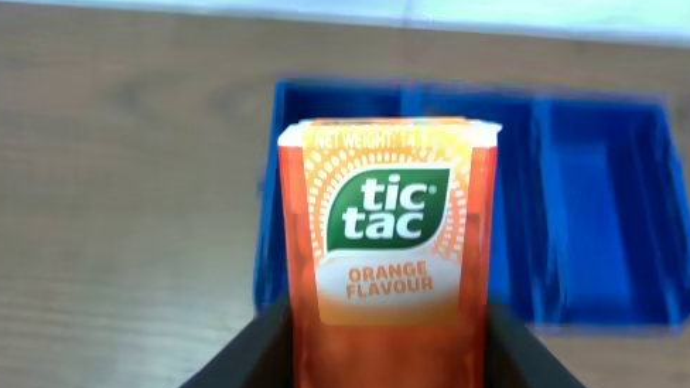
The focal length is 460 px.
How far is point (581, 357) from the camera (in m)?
0.355
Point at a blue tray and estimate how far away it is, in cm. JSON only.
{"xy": [594, 258], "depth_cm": 38.1}
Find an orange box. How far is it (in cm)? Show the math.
Pixel: (386, 179)
Edges: (289, 261), (488, 261)
Size in pixels = 488 - 289 = 199 px
True size ≈ 3.5 cm
Distance = focal length × true size / size in pixels = 460 × 3.5 / 199 = 8.1 cm
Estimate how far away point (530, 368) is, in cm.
6.7
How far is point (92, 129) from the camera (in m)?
0.392
